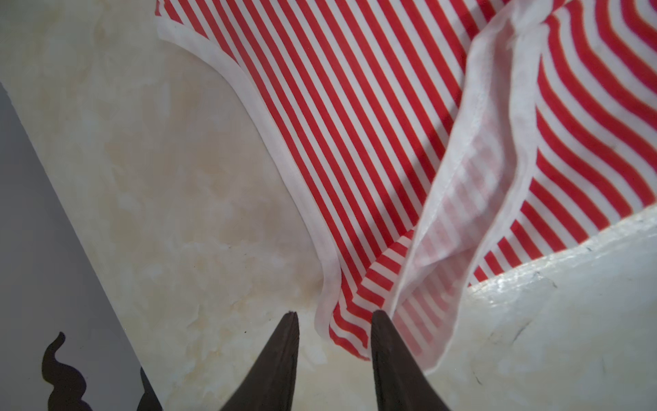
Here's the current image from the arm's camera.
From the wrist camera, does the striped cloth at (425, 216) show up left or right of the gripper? The answer is right.
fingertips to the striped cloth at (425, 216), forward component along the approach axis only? Looks like 0.047 meters.
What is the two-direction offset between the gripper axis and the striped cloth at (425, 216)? You'd move 0.053 meters right and 0.023 meters up.
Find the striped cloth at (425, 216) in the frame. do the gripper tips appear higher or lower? The gripper tips are lower in the frame.
